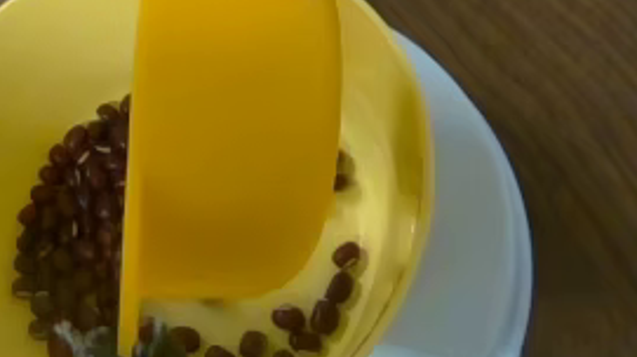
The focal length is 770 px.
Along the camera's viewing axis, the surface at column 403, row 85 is 6.2 in out.
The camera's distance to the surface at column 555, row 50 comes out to 9.9 in.
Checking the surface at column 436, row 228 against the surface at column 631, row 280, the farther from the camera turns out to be the surface at column 631, row 280.
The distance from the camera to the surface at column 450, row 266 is 7.4 in.
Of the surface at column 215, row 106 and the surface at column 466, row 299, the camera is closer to the surface at column 215, row 106.
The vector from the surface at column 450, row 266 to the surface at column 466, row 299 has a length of 0.3 in.
